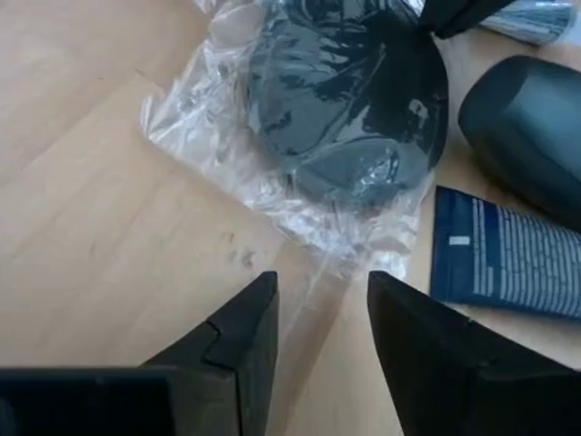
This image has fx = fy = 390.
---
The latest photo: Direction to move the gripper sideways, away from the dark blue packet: left.
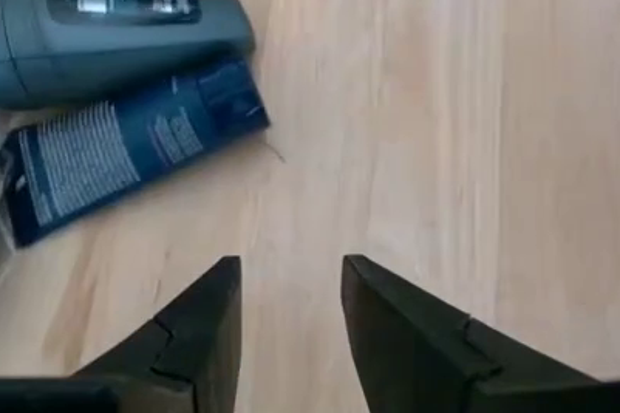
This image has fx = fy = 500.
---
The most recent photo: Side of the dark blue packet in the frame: left.
